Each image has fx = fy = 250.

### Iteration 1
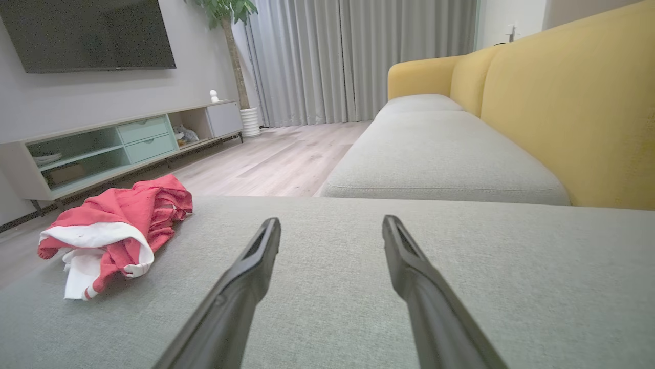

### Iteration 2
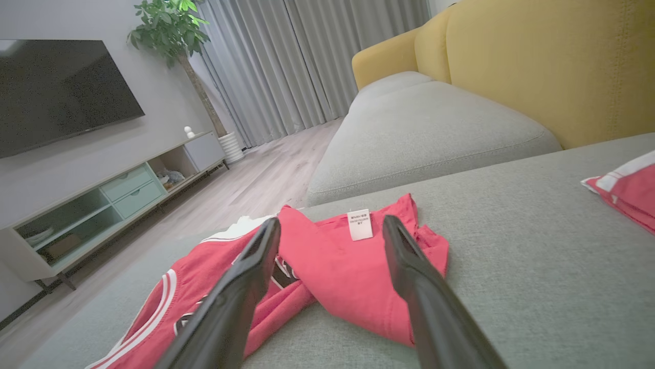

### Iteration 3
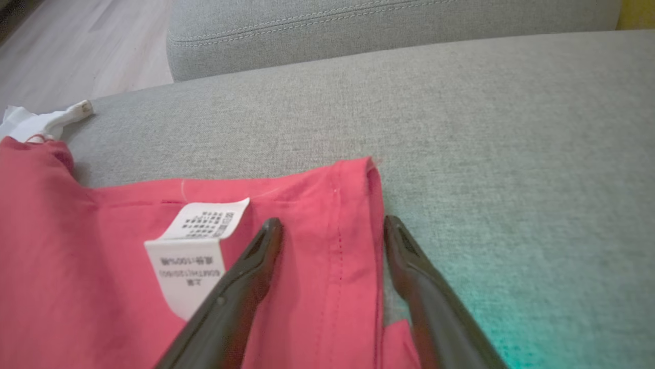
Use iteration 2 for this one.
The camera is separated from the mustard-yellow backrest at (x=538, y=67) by 0.53 m.
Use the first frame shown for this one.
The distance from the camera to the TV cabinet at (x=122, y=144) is 1.80 m.
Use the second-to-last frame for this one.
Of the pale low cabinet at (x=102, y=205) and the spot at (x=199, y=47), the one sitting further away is the spot at (x=199, y=47).
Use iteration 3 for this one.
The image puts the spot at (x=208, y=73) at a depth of 0.33 m.
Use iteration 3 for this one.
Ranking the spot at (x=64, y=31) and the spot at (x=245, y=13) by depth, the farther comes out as the spot at (x=64, y=31).
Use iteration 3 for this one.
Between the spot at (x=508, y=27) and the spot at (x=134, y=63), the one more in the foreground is the spot at (x=508, y=27).
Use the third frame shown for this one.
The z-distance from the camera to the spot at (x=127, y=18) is 1.10 m.
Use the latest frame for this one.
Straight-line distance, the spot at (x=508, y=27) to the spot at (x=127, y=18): 1.54 m.
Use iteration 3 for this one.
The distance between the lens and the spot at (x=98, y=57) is 1.01 m.
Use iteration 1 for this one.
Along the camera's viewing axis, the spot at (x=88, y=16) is 1.74 m out.
